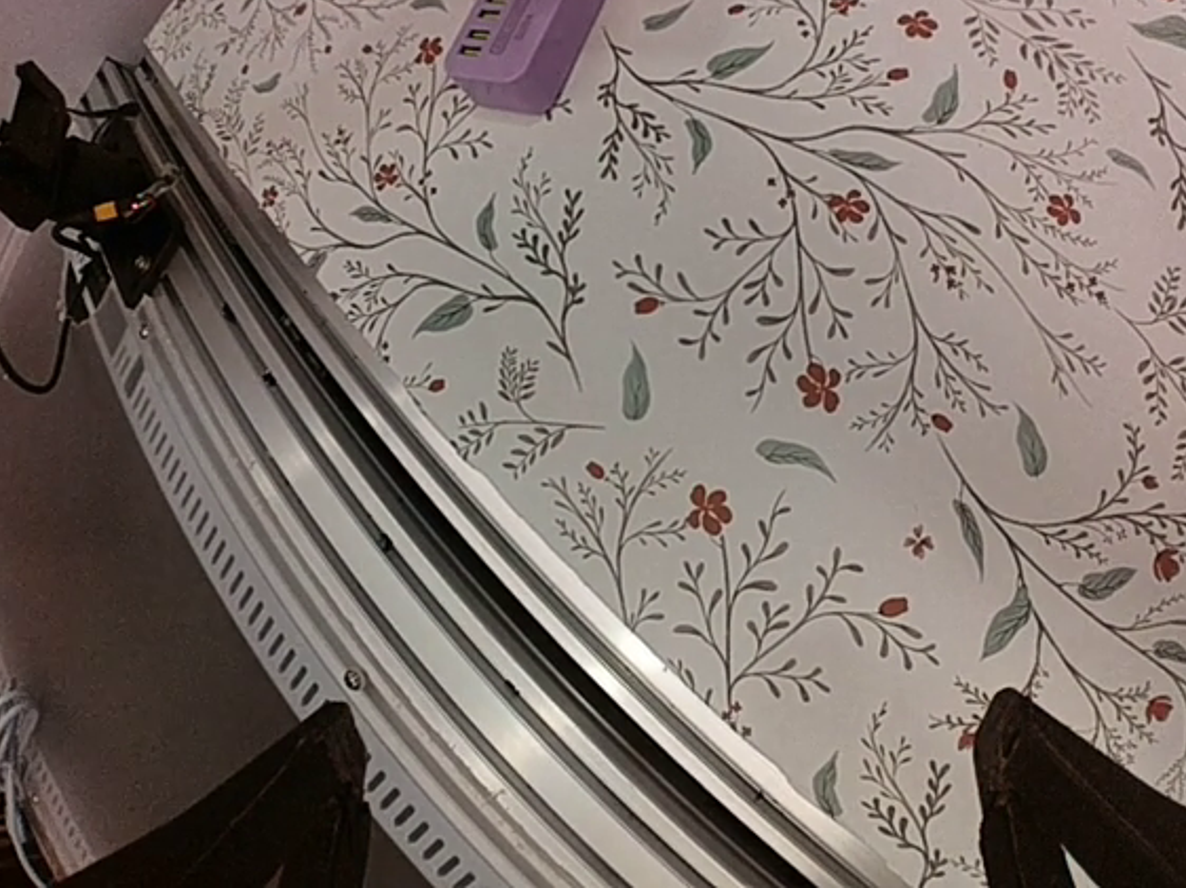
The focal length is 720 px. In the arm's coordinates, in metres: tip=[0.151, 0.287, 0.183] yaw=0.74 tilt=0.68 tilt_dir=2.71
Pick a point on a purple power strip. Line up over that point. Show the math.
Purple power strip: pixel (520, 43)
Where the gripper would land: (807, 597)
Gap right in the picture ≈ -0.108 m
Gap up in the picture ≈ 0.239 m
Picture right, in the arm's axes = (cos(yaw), sin(yaw)) = (cos(0.74), sin(0.74)) = (0.738, 0.674)
Picture up, in the arm's axes = (-sin(yaw), cos(yaw)) = (-0.674, 0.738)
Move = gap right × picture right + gap up × picture up = -0.108 × (0.738, 0.674) + 0.239 × (-0.674, 0.738) = (-0.241, 0.104) m
Target = tip + move = (0.151, 0.287) + (-0.241, 0.104) = (-0.090, 0.391) m
Length of the move = √((-0.241)² + 0.104²) = 0.262 m
Lined up to begin with (within 0.02 m)? 0.262 ≥ 0.02, so no
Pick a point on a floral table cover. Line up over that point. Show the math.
Floral table cover: pixel (843, 327)
Where the gripper would land: (807, 597)
Gap right in the picture ≈ 0.018 m
Gap up in the picture ≈ 0.103 m
Picture right, in the arm's axes = (cos(yaw), sin(yaw)) = (cos(0.74), sin(0.74)) = (0.738, 0.674)
Picture up, in the arm's axes = (-sin(yaw), cos(yaw)) = (-0.674, 0.738)
Move = gap right × picture right + gap up × picture up = 0.018 × (0.738, 0.674) + 0.103 × (-0.674, 0.738) = (-0.056, 0.088) m
Target = tip + move = (0.151, 0.287) + (-0.056, 0.088) = (0.095, 0.375) m
Length of the move = √((-0.056)² + 0.088²) = 0.104 m
Lined up to begin with (within 0.02 m)? 0.104 ≥ 0.02, so no
